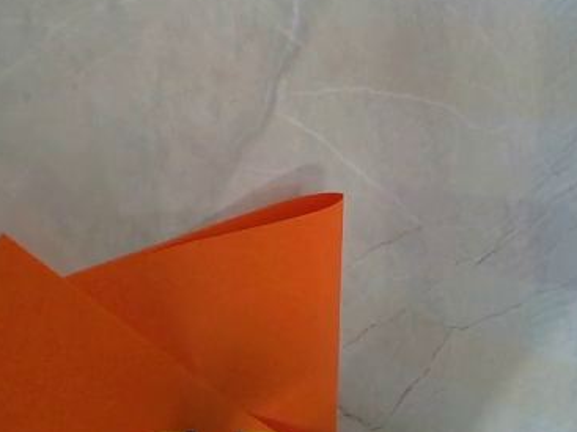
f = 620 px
Depth of the point at (x=488, y=19) from the viewer in inches?

5.7 inches

The point at (x=13, y=104) — depth in inches?

2.5 inches

Need the closer of the point at (x=145, y=19) and the point at (x=565, y=38) to the camera.

The point at (x=145, y=19)

Range to the point at (x=352, y=286) in inches?

4.8 inches

